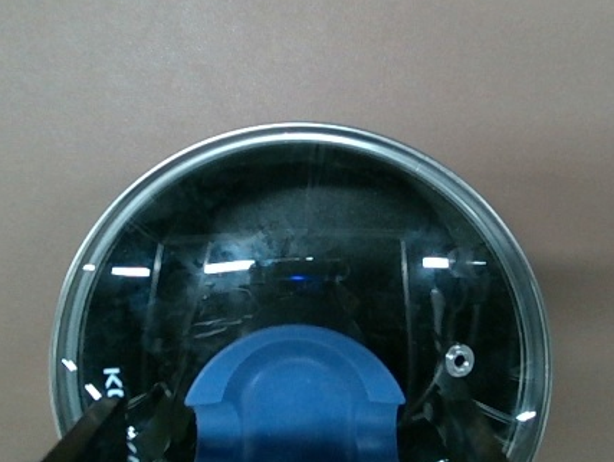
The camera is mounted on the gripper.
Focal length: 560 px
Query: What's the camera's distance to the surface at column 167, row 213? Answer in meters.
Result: 0.185
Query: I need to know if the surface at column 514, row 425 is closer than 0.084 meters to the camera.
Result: Nope
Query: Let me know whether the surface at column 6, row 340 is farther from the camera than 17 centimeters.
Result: Yep
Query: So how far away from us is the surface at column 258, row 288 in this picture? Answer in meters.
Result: 0.181
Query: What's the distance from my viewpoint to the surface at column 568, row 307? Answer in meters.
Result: 0.273
